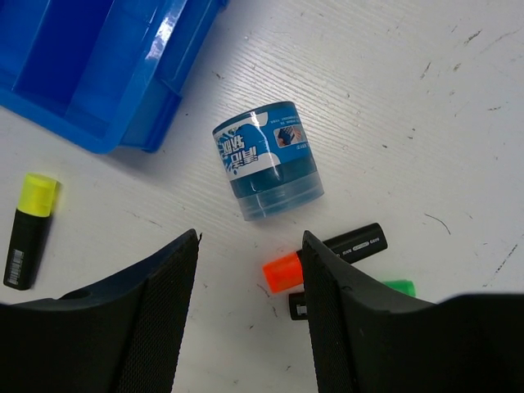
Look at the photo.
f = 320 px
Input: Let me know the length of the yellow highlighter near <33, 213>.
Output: 10.5 cm.
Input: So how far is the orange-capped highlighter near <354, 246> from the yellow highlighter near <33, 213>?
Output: 27.3 cm.
